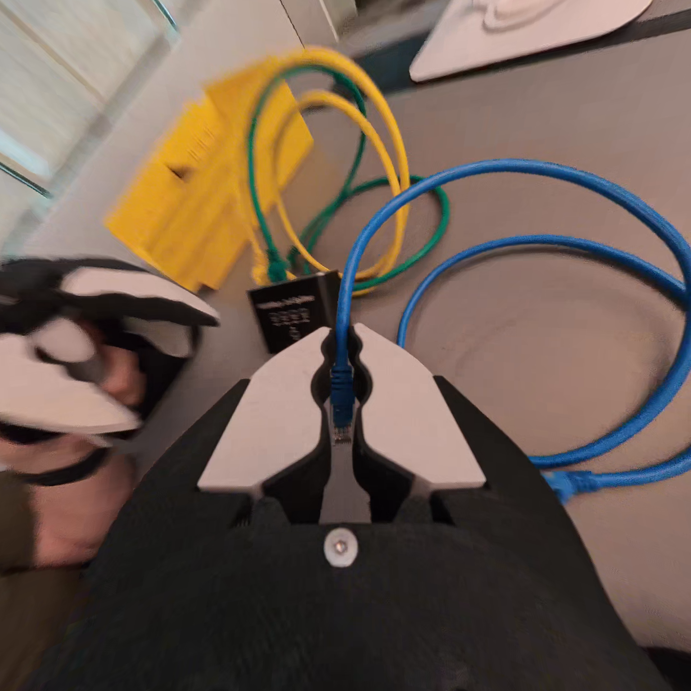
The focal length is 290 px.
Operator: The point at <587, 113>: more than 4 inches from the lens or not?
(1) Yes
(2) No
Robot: (1)
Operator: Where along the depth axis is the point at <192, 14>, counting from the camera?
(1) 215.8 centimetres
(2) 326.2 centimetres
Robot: (1)
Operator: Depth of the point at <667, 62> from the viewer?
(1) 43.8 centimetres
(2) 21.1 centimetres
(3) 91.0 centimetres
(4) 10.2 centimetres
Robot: (2)
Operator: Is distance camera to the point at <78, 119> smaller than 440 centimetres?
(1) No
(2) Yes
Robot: (2)
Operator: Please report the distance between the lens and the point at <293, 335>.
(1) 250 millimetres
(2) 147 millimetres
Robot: (1)
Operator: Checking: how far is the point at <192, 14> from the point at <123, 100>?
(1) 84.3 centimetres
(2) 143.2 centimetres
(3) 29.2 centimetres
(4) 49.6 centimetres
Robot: (1)
